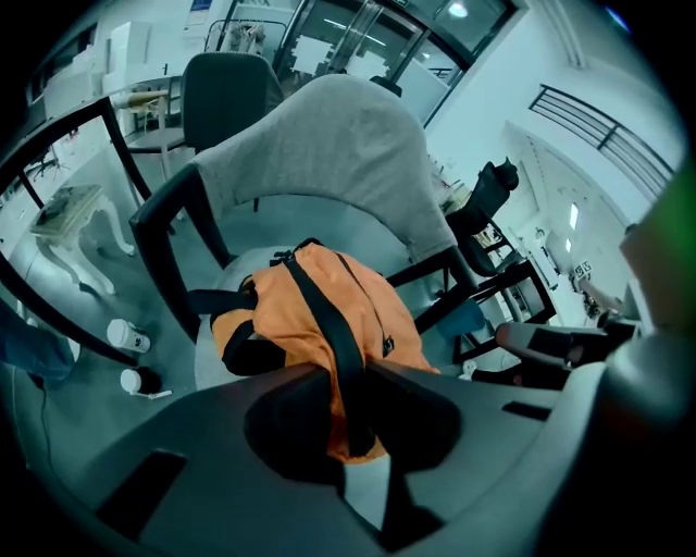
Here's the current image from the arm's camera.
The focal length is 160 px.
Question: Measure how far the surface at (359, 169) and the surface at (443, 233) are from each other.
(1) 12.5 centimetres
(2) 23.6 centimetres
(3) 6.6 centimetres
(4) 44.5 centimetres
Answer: 2

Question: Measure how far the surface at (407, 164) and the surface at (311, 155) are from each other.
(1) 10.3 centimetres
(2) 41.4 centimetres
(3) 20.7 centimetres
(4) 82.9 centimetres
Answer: 3

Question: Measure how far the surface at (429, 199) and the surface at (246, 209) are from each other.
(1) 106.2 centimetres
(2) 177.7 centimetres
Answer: 1

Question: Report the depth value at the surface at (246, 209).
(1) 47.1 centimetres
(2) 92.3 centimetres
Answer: 2

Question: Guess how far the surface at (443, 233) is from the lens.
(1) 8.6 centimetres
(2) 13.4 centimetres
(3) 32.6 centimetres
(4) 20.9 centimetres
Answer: 3

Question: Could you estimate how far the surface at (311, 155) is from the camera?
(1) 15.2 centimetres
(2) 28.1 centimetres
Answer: 2

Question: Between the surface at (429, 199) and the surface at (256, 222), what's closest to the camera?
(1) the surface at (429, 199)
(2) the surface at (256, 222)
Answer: 1

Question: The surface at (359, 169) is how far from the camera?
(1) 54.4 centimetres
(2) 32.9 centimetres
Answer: 2

